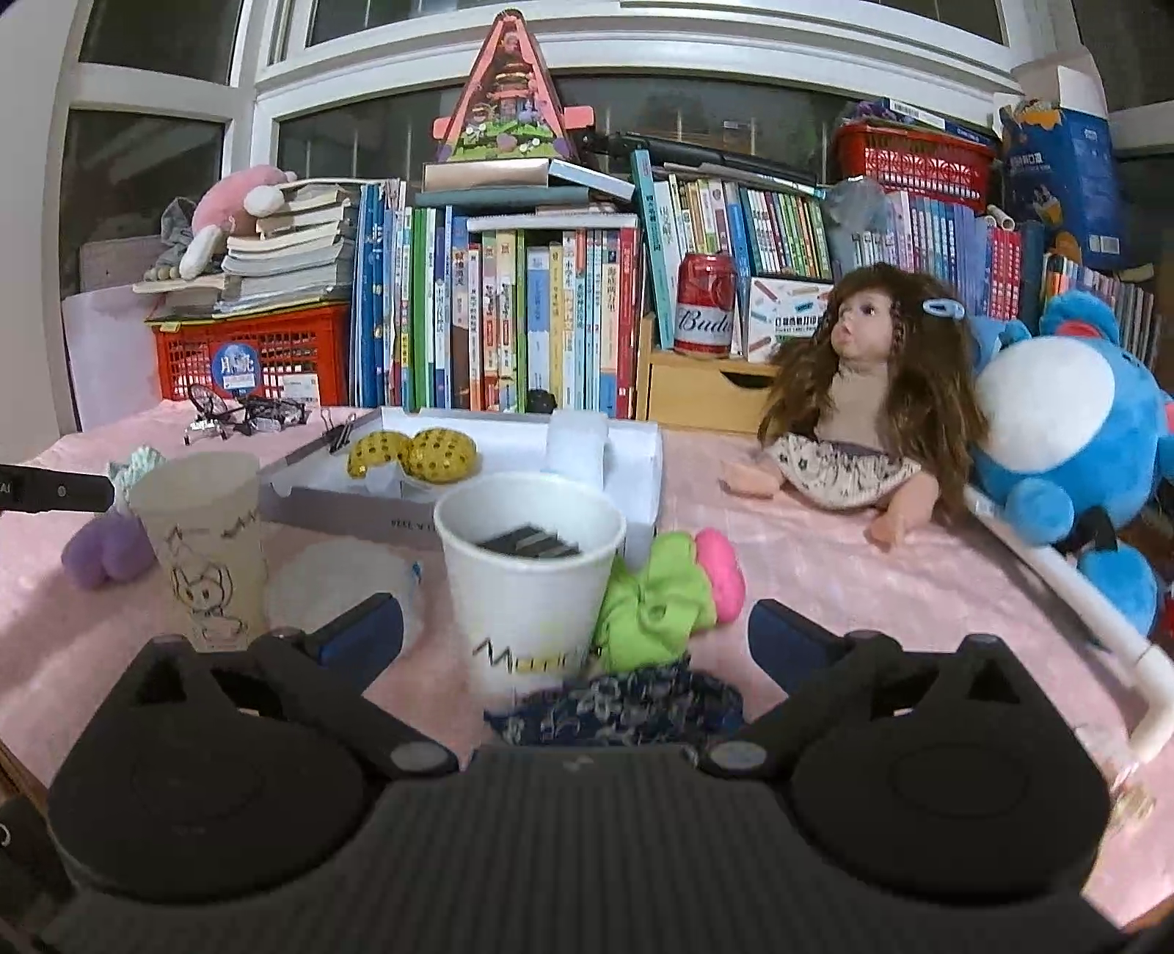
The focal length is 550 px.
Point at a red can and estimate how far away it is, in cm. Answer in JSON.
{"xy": [705, 305], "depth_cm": 55.3}
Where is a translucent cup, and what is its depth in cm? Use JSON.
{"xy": [206, 547], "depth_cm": 21.1}
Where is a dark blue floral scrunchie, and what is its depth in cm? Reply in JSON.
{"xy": [624, 709], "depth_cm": 19.0}
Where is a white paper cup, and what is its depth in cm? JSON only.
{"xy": [533, 580], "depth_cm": 18.0}
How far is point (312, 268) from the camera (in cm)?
57.9
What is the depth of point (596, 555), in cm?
18.7
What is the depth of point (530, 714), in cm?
19.8
